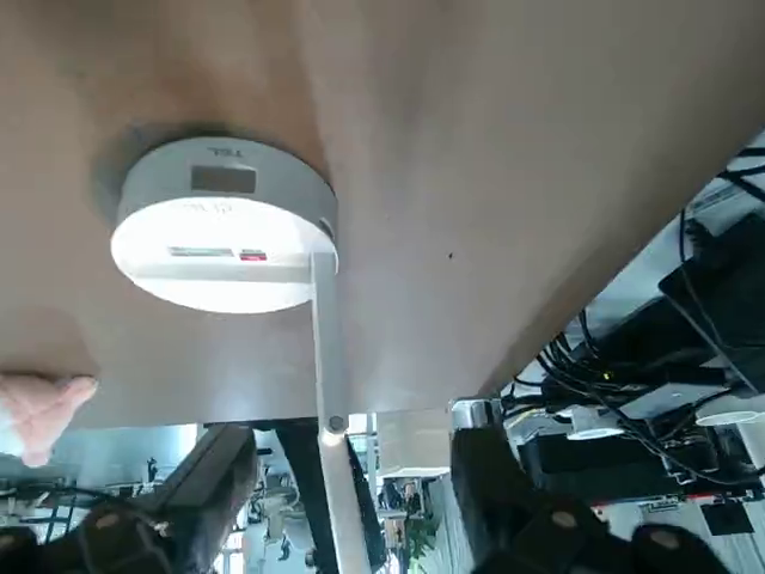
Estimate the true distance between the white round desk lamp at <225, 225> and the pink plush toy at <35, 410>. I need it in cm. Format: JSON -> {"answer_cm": 36.1}
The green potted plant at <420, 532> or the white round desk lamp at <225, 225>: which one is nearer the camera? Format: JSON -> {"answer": "white round desk lamp"}
